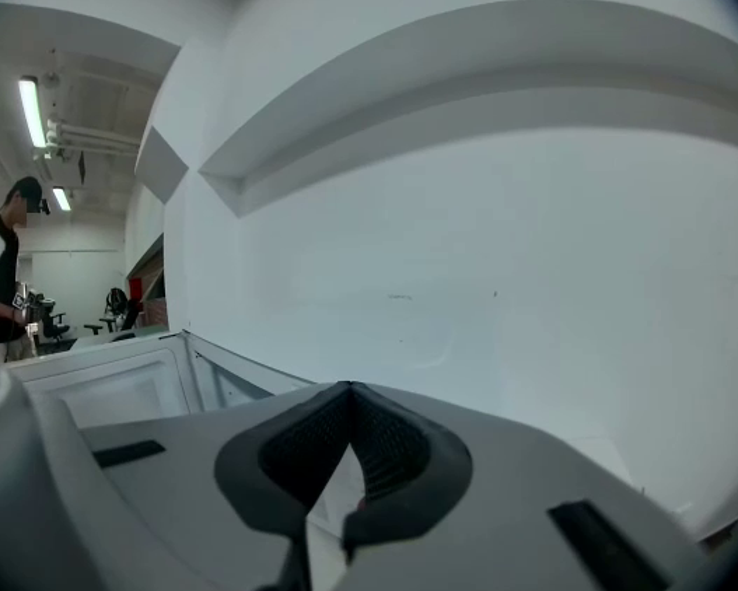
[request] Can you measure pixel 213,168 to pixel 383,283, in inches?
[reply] 26.0 inches
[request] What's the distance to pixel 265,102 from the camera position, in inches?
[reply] 12.6 inches
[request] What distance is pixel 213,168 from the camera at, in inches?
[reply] 20.3 inches
